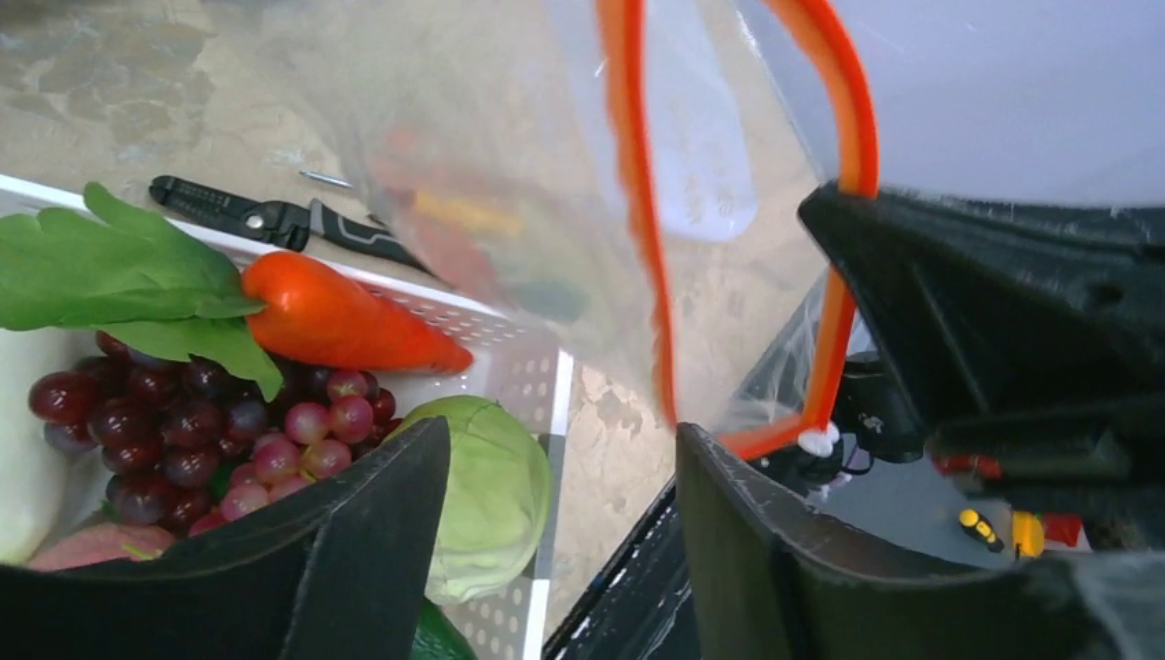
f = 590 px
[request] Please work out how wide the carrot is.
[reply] Around 0.038 m
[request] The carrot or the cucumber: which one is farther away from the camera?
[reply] The cucumber
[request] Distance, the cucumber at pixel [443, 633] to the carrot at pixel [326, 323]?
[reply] Around 0.159 m
